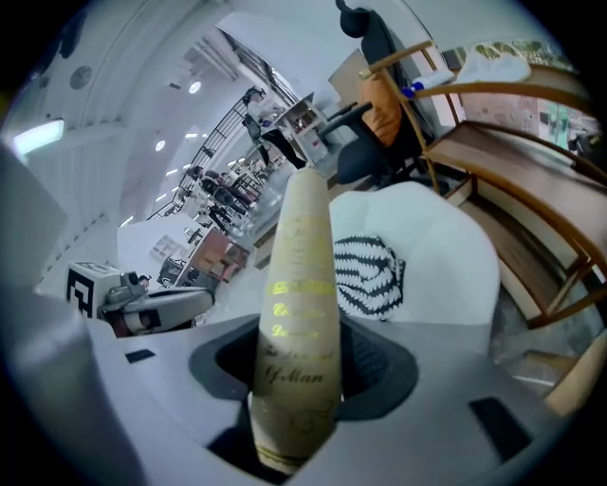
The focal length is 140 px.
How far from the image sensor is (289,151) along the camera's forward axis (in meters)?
1.933

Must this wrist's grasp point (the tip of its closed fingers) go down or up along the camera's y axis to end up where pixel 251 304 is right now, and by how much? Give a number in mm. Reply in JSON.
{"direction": "down", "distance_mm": 628}

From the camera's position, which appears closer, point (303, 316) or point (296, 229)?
point (303, 316)

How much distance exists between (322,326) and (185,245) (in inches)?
252.47

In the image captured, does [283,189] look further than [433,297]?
Yes

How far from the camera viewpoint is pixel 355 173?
665mm

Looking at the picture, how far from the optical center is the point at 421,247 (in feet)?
1.036

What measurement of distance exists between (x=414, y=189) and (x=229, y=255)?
237.3cm

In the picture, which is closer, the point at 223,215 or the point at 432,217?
the point at 432,217

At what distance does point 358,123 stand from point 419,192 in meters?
0.359

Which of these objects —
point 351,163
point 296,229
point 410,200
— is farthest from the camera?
point 351,163

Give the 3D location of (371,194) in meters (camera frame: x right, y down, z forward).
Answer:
(0.237, -0.187, 0.485)

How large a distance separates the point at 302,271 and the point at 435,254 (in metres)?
0.370

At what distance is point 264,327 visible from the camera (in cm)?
6.5

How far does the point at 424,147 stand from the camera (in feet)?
1.225

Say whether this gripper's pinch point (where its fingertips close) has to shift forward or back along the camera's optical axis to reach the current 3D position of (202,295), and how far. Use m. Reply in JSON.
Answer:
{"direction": "forward", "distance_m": 0.035}

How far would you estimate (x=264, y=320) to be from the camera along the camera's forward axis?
68 millimetres

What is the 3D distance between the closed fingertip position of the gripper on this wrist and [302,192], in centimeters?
9.6

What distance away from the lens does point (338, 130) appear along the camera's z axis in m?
1.465

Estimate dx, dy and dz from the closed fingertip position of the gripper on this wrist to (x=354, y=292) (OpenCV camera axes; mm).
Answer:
(176, 118, 376)

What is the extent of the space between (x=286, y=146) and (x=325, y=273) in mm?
2345

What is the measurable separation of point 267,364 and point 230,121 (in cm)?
743.2

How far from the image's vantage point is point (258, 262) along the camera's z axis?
1712 millimetres

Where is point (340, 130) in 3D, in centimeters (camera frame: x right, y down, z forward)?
(40.6, -140.1, 146.1)

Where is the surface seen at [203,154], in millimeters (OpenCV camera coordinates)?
(-4560, -3997, 4888)

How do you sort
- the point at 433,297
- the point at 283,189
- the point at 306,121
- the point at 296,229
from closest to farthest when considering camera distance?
the point at 296,229 → the point at 433,297 → the point at 306,121 → the point at 283,189

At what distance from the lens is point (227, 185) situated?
2893mm
